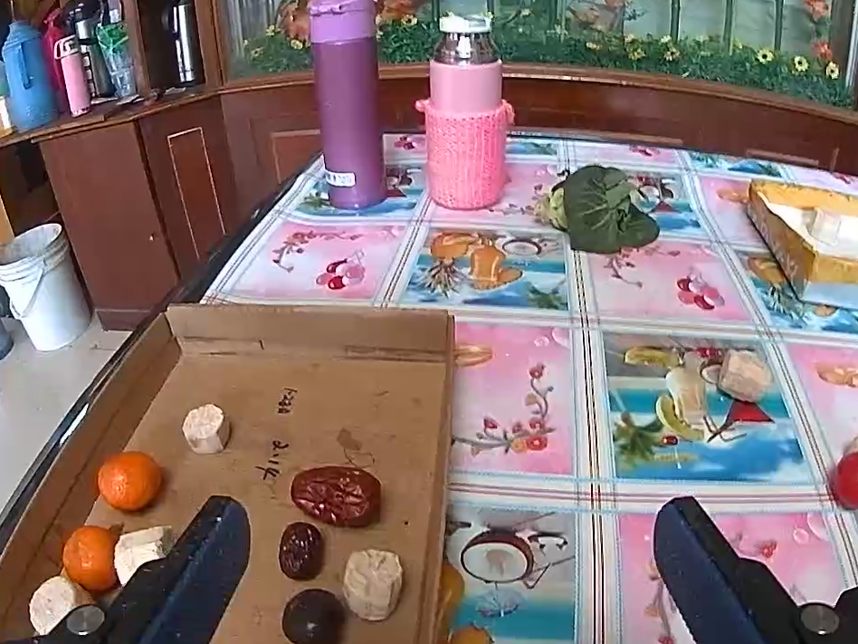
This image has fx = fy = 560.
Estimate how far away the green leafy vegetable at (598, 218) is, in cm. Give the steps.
Actual size ≈ 8.0 cm
Edges: (572, 172), (617, 252)
Size in pixels = sqrt((617 - 572)^2 + (252 - 172)^2) = 92 px
Depth = focal length * actual size / size in pixels = 560 * 8.0 / 92 = 48.7 cm
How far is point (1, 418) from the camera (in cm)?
133.1
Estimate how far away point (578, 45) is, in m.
1.224
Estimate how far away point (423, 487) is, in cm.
27.6
